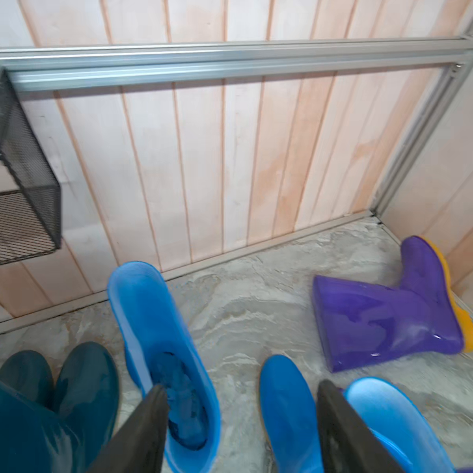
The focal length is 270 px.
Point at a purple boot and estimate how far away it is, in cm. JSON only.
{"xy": [378, 322], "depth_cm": 48.2}
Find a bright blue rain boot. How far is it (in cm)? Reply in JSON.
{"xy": [286, 401], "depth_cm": 37.9}
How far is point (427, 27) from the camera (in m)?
0.455
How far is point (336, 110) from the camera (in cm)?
49.8
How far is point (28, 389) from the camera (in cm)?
37.2
